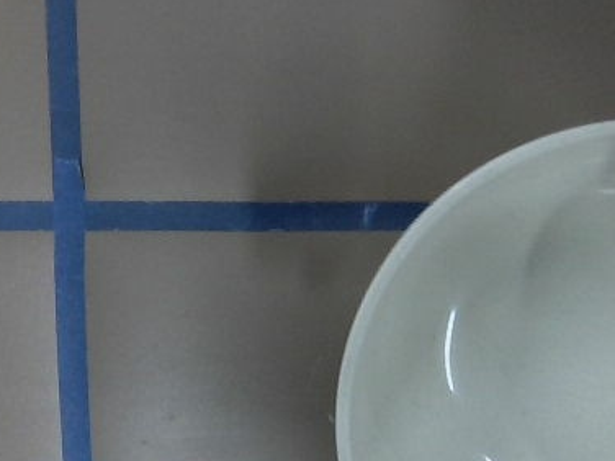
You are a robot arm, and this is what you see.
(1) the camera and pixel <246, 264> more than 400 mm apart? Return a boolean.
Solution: False
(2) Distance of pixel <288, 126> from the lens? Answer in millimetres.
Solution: 247 mm
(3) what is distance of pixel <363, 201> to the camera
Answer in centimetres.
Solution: 25.0 cm
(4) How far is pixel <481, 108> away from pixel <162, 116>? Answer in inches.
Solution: 4.1 in
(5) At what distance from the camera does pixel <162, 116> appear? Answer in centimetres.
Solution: 24.8 cm
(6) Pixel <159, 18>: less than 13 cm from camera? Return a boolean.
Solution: False
